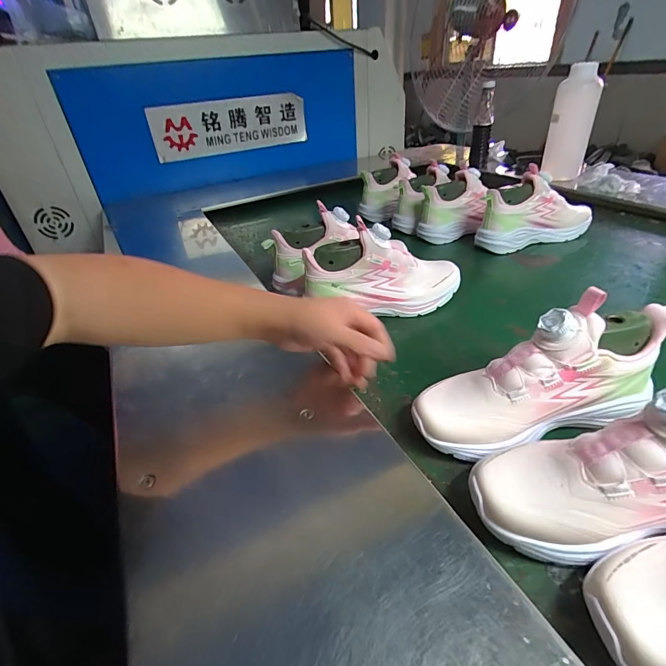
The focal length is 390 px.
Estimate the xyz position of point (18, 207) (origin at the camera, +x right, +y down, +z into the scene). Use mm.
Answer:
(-858, -342, 1051)

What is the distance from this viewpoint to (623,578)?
246mm

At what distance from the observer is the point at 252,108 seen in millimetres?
1185

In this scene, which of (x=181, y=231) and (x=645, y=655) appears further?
(x=181, y=231)

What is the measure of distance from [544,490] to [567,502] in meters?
0.016

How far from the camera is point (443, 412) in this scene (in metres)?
0.368

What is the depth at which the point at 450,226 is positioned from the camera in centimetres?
80.3

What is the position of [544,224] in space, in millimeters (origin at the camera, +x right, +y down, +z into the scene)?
(406, -209, 739)

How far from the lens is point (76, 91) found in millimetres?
982

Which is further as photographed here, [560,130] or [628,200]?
[560,130]

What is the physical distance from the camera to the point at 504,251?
0.740m

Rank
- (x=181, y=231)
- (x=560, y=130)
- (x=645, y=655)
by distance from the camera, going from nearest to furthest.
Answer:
(x=645, y=655) → (x=560, y=130) → (x=181, y=231)

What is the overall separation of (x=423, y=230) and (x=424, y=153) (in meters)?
0.787

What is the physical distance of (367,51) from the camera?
1.263m

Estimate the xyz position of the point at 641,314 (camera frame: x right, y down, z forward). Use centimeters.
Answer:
(28.5, -1.7, 35.5)

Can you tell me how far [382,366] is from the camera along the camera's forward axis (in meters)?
0.490

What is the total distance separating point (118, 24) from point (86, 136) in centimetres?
28.3

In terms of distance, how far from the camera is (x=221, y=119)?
1158mm

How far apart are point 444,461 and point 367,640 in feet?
0.574

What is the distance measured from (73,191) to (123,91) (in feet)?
0.991

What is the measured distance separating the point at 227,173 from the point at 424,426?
112.4 centimetres

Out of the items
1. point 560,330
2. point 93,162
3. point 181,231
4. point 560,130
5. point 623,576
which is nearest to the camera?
point 623,576

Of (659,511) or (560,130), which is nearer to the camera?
(659,511)
